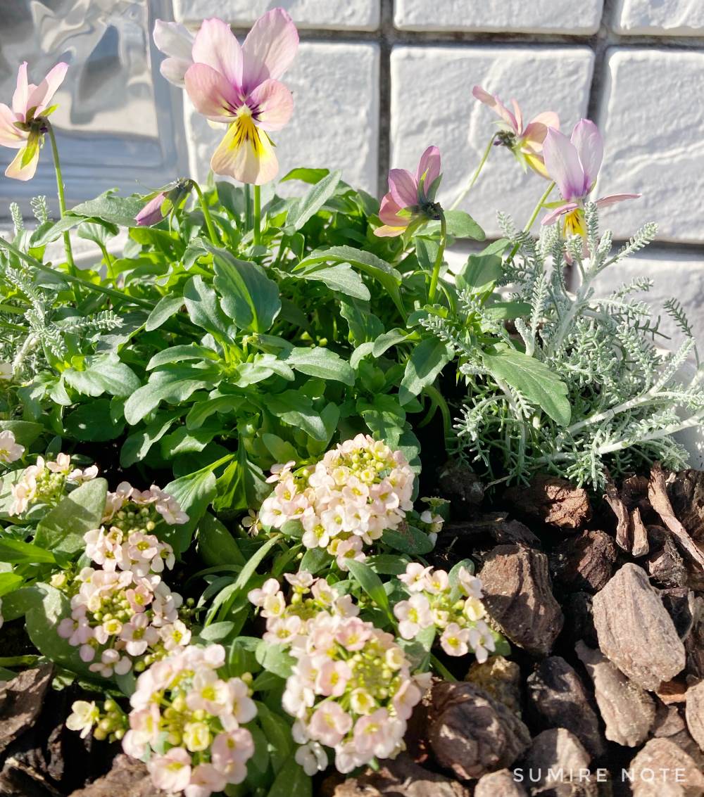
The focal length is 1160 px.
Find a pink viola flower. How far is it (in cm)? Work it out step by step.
Location: (245, 91)
Opposite edges: (243, 181), (259, 17)
Span in pixels = √((259 - 243)² + (181 - 17)²) = 165 px
Physical span ≈ 5.2 cm
Distance = focal length × physical span / span in pixels = 1160 × 5.2 / 165 = 36.6 cm
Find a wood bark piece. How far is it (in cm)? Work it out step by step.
Location: (638, 629)
Opposite edges: (614, 576), (660, 683)
Span in pixels = √((660 - 614)² + (683 - 576)²) = 116 px
Physical span ≈ 3.5 cm
Distance = focal length × physical span / span in pixels = 1160 × 3.5 / 116 = 35.0 cm
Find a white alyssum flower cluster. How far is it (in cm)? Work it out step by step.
Location: (338, 675)
Opposite edges: (288, 575), (378, 756)
Span in pixels = √((378 - 288)² + (756 - 575)²) = 202 px
Physical span ≈ 5.3 cm
Distance = focal length × physical span / span in pixels = 1160 × 5.3 / 202 = 30.4 cm
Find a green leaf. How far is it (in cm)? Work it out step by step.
Location: (362, 266)
Opposite edges: (313, 252), (400, 283)
Span in pixels = √((400 - 313)² + (283 - 252)²) = 92 px
Physical span ≈ 3.2 cm
Distance = focal length × physical span / span in pixels = 1160 × 3.2 / 92 = 40.3 cm
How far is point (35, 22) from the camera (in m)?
0.573
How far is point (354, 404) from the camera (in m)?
0.398
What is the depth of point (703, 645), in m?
0.357
